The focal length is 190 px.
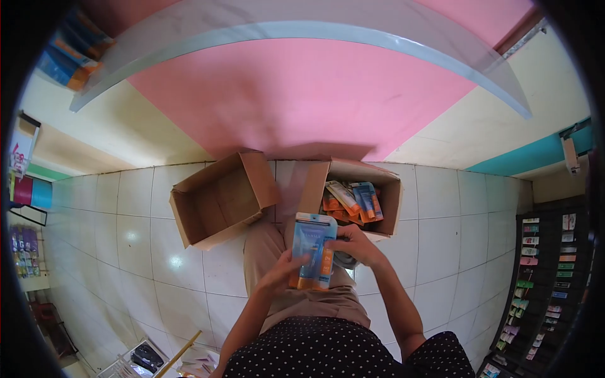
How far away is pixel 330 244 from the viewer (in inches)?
13.78

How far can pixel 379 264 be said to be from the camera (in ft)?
1.026

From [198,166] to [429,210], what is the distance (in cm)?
103.1

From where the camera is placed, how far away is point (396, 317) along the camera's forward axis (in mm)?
296

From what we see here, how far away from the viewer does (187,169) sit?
72.1 cm

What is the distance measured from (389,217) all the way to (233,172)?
1.924 ft

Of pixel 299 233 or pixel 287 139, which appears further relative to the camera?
pixel 287 139

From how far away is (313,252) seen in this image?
0.347 m

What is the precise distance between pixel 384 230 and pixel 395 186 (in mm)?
146

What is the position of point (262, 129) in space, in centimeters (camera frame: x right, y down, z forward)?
(-11.0, -17.7, 48.9)

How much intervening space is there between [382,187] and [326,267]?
438 mm

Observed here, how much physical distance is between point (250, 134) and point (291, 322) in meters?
0.470

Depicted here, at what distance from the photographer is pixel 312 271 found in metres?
0.341

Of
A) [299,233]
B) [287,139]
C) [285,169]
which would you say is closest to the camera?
[299,233]

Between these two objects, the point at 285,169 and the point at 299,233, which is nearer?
the point at 299,233

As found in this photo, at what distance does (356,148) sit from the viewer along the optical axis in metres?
0.623

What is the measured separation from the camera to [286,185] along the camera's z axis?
74.1 centimetres

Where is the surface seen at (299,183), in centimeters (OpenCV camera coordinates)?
(-1.8, -4.6, 75.0)

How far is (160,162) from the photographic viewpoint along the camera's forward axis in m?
0.682

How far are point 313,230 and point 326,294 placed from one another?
214 millimetres

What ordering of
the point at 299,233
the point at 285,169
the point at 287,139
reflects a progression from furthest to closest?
the point at 285,169 → the point at 287,139 → the point at 299,233

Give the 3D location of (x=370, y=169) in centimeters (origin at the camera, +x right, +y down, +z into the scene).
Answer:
(20.3, -7.9, 56.1)
